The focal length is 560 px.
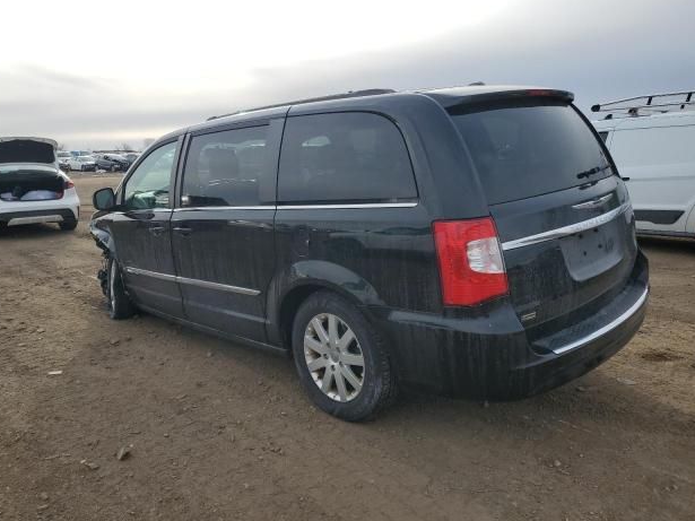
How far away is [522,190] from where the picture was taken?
276 centimetres

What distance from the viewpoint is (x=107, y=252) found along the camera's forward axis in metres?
5.48

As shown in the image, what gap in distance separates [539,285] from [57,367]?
3.64 metres

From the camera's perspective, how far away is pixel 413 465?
283 centimetres

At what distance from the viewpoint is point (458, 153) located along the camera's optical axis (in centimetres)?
263

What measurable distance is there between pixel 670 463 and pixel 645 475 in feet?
0.58

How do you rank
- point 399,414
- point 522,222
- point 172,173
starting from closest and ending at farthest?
point 522,222 < point 399,414 < point 172,173

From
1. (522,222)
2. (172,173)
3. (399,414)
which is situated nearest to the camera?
(522,222)

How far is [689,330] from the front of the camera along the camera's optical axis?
14.8 feet

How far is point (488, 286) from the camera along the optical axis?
2.56 metres

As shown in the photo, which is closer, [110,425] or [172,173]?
[110,425]

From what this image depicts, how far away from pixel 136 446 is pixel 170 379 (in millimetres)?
926

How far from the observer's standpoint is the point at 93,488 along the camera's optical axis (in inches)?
108

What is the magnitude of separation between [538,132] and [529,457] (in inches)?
67.3

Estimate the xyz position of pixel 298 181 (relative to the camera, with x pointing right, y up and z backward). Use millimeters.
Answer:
(-289, 471, -3306)

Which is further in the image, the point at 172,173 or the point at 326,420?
the point at 172,173

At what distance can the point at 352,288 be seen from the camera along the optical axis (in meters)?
2.95

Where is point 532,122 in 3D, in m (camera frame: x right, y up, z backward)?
(1.01, 0.75, -3.04)

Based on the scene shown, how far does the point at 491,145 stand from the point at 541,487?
64.9 inches

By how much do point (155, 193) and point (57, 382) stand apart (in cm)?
162

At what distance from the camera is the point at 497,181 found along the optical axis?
8.87 feet

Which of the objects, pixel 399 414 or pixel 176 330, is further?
pixel 176 330

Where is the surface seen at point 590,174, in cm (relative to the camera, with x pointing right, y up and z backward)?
(139, 49, -319)
